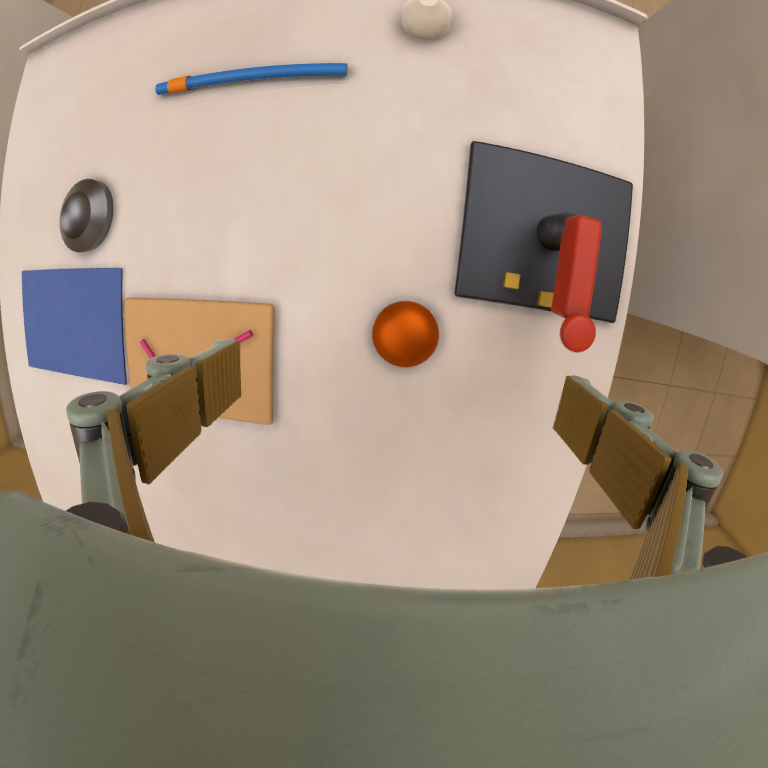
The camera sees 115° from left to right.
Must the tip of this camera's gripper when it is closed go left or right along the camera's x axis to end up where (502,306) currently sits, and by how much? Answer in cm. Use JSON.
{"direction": "right", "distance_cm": 8.8}

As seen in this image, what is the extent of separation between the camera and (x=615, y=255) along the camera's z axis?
27.4cm

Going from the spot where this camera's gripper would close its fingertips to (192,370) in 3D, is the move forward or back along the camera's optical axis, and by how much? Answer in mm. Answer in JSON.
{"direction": "back", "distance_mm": 53}

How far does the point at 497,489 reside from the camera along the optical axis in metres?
0.357

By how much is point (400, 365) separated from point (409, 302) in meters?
0.052

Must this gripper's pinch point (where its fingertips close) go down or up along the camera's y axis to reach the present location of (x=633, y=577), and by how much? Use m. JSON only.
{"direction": "down", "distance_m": 0.055}

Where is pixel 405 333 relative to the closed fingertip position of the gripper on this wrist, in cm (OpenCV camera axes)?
(0.7, -4.0, 9.7)

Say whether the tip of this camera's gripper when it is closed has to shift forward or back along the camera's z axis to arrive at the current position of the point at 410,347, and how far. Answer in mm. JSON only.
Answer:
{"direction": "forward", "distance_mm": 100}

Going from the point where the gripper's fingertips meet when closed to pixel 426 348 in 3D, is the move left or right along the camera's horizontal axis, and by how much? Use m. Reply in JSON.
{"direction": "right", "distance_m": 0.024}

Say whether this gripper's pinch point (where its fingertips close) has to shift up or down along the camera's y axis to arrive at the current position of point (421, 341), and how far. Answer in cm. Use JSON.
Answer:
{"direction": "up", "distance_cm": 3.4}

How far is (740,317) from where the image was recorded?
1.271 ft

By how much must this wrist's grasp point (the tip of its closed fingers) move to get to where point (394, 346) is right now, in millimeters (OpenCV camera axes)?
(-2, -30, 100)

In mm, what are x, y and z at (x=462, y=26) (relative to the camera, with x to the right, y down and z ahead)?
(67, -306, 222)

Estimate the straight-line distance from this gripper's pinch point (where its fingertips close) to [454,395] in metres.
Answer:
0.138

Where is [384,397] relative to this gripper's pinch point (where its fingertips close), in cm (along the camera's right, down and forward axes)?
(-0.9, 1.1, 13.1)

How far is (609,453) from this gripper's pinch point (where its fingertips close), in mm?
108

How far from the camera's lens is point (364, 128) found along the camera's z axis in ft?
0.852

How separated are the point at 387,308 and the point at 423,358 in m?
0.049

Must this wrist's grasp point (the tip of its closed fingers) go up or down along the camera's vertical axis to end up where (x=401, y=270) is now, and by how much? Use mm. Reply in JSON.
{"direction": "up", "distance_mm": 91}

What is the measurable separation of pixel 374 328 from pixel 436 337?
0.164ft
